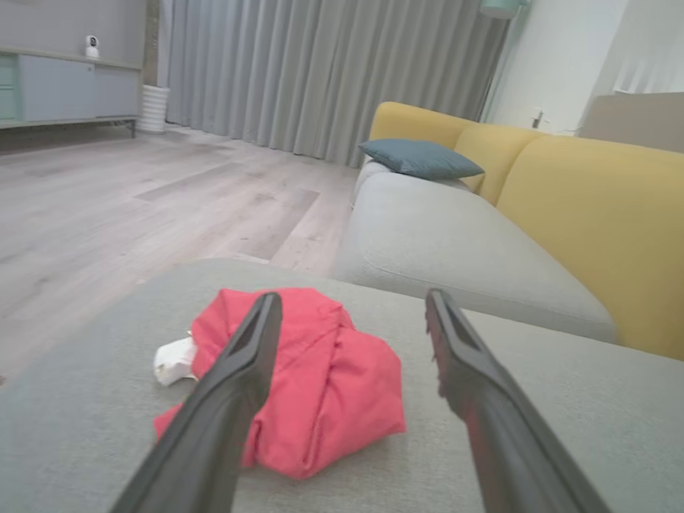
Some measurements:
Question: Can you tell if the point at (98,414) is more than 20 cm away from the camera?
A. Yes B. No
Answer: A

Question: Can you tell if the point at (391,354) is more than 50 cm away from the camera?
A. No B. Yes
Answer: A

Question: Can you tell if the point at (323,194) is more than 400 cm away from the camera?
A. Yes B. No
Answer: B

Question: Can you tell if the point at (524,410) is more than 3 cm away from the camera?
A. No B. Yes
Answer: B

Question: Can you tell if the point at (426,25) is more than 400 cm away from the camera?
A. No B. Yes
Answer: A

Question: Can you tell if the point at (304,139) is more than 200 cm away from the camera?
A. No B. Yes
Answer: B

